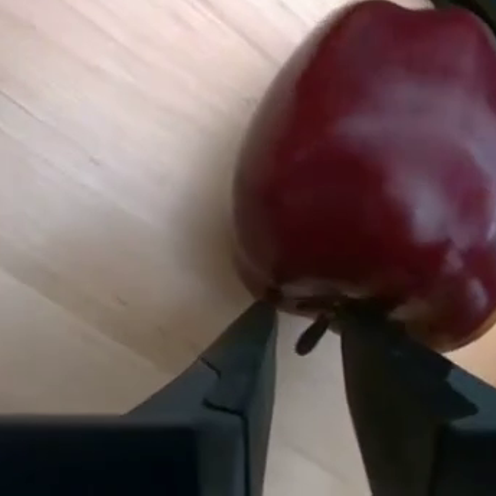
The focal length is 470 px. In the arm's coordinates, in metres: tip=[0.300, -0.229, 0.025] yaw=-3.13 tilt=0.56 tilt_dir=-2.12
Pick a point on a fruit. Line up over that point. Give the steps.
Fruit: pixel (384, 170)
Going straight down, the gripper lands at: (317, 317)
Gap right in the picture ≈ 0.002 m
Gap up in the picture ≈ 0.029 m
Picture right, in the arm's axes = (cos(yaw), sin(yaw)) = (cos(-3.13), sin(-3.13)) = (-1.000, -0.012)
Picture up, in the arm's axes = (-sin(yaw), cos(yaw)) = (0.012, -1.000)
Move = gap right * picture right + gap up * picture up = 0.002 * (-1.000, -0.012) + 0.029 * (0.012, -1.000) = (-0.002, -0.029) m
Target = tip + move = (0.300, -0.229) + (-0.002, -0.029) = (0.298, -0.258) m
Distance to move = sqrt((-0.002)^2 + (-0.029)^2) = 0.029 m
Lined up already (within 0.02 m)? 0.029 >= 0.02, so no
